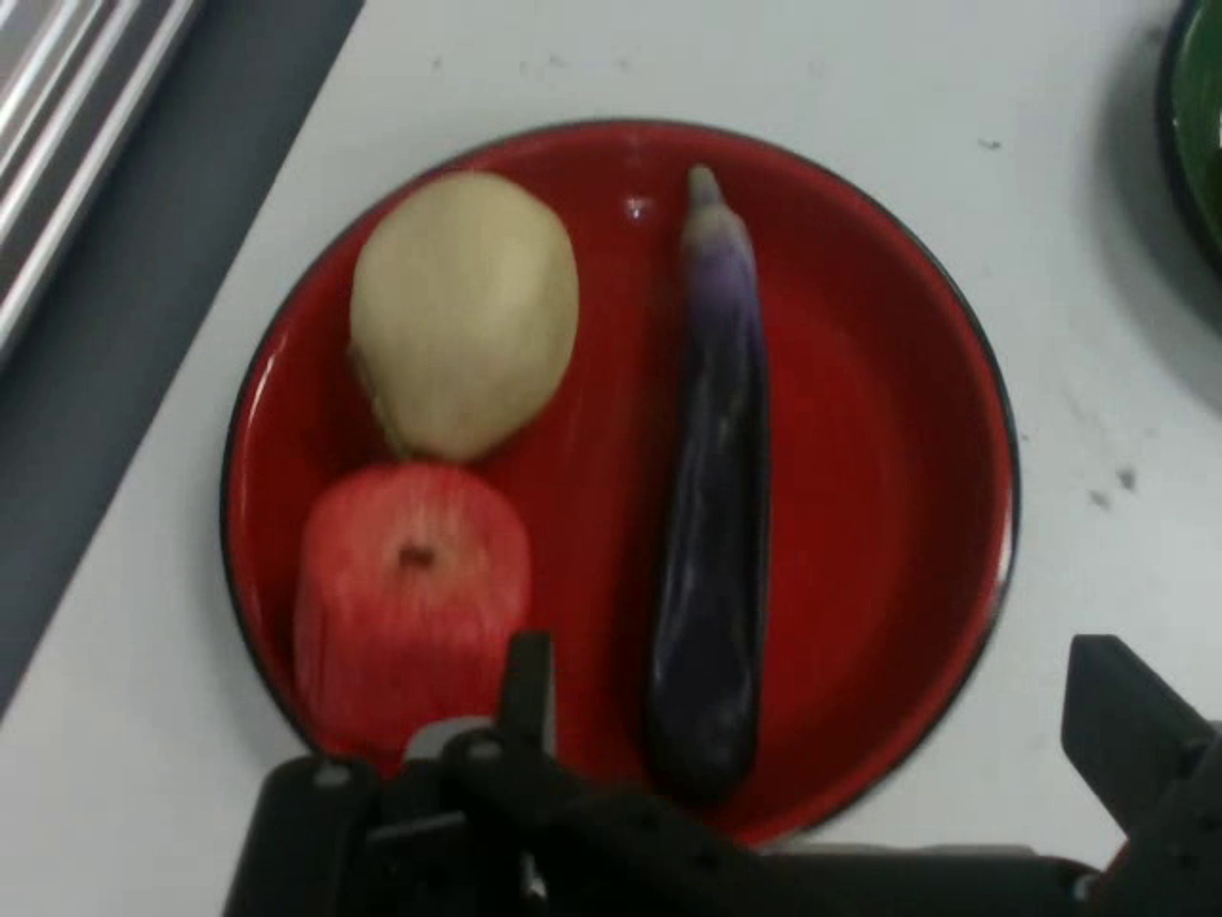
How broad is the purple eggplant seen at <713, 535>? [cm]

2.9 cm.

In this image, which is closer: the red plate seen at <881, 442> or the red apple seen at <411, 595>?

The red apple.

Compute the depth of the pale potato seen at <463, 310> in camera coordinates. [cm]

34.6 cm.

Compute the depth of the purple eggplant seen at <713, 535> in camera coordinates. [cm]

34.7 cm.

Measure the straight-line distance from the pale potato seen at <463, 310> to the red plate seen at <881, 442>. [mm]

141 mm.

